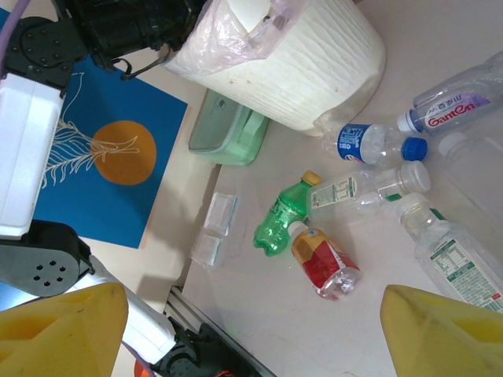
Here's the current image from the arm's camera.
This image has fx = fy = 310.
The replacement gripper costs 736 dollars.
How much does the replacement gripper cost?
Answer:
The replacement gripper costs 736 dollars.
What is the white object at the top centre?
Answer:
It is a white bin with a plastic liner.
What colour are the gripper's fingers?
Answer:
Yellow
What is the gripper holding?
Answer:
The gripper isn't holding anything.
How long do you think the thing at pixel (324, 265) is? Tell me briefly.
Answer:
That's around 126mm.
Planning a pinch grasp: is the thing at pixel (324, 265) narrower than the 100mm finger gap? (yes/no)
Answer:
Yes.
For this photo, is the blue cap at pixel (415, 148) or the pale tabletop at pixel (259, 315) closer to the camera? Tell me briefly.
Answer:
Looks like the blue cap.
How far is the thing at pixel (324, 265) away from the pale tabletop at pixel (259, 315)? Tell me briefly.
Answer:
About 212mm apart.
